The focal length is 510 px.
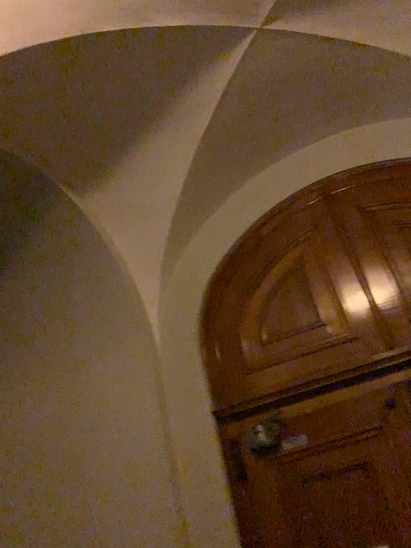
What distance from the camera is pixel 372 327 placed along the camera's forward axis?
3583mm

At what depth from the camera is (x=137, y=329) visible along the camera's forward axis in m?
4.05

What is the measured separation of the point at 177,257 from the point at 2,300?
1.47 meters

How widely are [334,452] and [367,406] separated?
36 centimetres

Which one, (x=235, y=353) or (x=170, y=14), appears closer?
(x=170, y=14)

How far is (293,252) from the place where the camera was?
405 centimetres

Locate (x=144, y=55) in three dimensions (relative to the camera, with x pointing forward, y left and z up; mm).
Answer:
(3141, 377, 1350)

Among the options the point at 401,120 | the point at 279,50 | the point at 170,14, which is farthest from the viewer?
the point at 401,120

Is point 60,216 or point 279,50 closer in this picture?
point 279,50

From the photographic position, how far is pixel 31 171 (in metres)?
3.50

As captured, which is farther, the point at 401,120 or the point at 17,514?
the point at 401,120

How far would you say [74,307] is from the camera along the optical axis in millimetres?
4107

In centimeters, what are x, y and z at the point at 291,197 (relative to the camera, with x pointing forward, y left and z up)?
(421, -70, 63)

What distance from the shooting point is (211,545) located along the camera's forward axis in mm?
3372

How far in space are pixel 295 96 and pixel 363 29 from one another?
0.64 metres

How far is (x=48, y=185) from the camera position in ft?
12.0

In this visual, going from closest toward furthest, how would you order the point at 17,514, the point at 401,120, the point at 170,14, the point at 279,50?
1. the point at 170,14
2. the point at 279,50
3. the point at 17,514
4. the point at 401,120

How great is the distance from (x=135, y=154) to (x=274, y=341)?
5.72 feet

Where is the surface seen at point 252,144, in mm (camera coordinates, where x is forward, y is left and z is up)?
(4114, -379, 1043)

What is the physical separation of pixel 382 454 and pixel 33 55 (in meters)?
3.04

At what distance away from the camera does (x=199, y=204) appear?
4345 millimetres

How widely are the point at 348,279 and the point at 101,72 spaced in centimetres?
223

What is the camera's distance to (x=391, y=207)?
3.84 m
